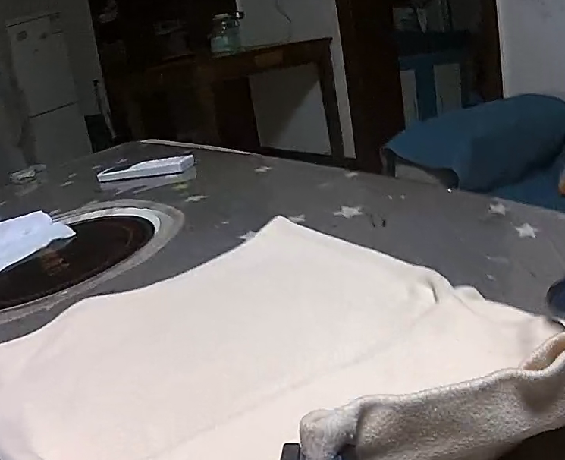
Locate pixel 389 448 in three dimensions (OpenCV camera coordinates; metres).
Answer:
(0.032, 0.065, 0.157)

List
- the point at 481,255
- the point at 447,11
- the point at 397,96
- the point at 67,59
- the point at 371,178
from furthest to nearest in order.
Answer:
1. the point at 67,59
2. the point at 447,11
3. the point at 397,96
4. the point at 371,178
5. the point at 481,255

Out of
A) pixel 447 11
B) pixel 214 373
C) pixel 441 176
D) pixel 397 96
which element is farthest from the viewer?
pixel 447 11

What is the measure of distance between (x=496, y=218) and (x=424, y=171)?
3.084 ft

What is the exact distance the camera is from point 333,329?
1.052ft

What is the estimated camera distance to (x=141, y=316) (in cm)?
36.7

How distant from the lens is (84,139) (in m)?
4.594

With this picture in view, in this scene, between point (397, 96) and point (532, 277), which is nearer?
point (532, 277)

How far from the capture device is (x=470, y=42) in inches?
139.17

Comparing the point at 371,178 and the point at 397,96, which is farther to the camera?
the point at 397,96

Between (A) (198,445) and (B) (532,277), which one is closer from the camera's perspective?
(A) (198,445)

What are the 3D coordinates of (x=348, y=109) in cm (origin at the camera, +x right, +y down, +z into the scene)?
(32.0, -60.4, 275.7)

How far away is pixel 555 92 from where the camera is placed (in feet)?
5.995

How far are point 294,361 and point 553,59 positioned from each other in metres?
1.916

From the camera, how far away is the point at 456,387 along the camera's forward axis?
0.161 m

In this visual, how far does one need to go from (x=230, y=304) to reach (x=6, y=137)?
479.5 cm

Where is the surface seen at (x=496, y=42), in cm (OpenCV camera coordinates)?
(79.9, -74.4, 197.9)

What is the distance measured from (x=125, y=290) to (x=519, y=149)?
1.302 metres

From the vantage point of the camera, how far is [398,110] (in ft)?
9.331

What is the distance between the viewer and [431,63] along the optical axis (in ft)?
10.752

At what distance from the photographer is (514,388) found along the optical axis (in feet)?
0.545

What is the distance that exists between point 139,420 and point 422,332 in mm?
150

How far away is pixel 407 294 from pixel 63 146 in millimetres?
4616
